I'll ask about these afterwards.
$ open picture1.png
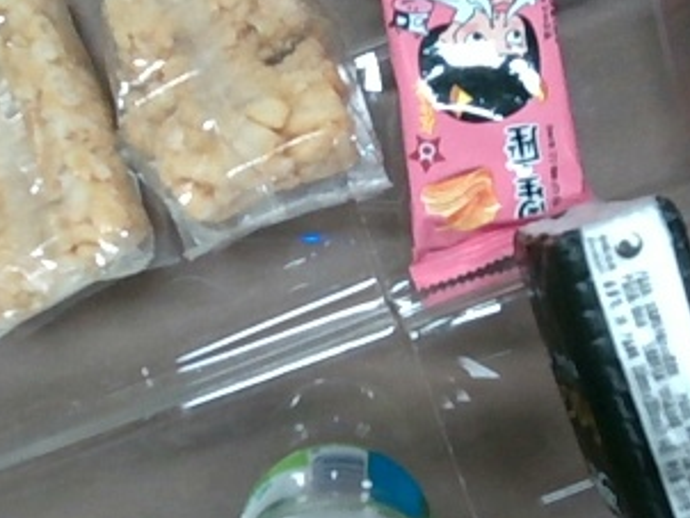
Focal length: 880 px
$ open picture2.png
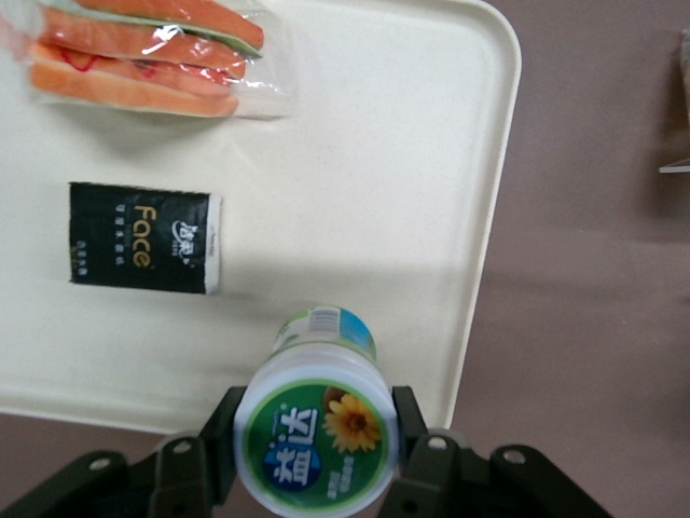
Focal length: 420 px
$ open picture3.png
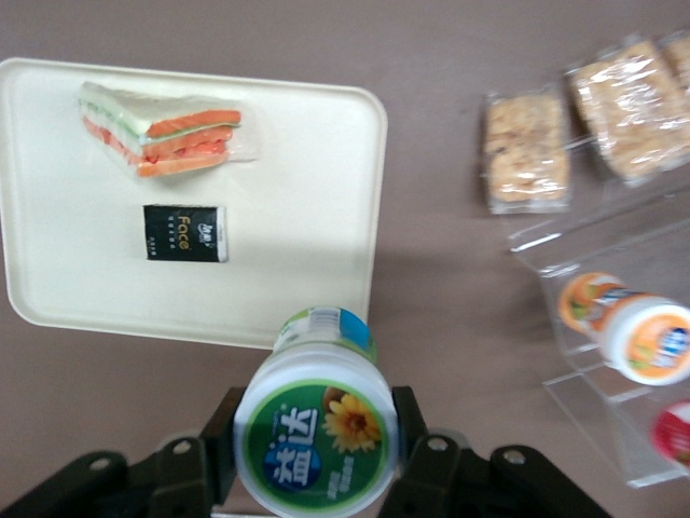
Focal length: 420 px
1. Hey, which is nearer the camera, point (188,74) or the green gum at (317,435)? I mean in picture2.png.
The green gum at (317,435).
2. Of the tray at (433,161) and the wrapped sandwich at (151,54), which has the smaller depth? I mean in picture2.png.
The wrapped sandwich.
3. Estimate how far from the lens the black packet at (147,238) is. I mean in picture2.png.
21.2 centimeters.
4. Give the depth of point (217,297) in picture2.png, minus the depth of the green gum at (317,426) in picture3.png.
11.7 centimeters.
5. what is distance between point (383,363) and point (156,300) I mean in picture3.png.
25.2 centimeters.
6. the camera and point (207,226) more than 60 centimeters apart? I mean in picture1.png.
Nope.
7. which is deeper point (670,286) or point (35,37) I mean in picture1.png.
Point (35,37).
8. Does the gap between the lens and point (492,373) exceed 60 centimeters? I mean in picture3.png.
Nope.
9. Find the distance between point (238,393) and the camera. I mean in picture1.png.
31.6 centimeters.
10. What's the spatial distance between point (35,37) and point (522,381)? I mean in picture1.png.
19.9 centimeters.
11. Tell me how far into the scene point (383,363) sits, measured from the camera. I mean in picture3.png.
44.9 centimeters.
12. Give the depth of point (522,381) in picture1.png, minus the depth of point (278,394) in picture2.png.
18.5 centimeters.
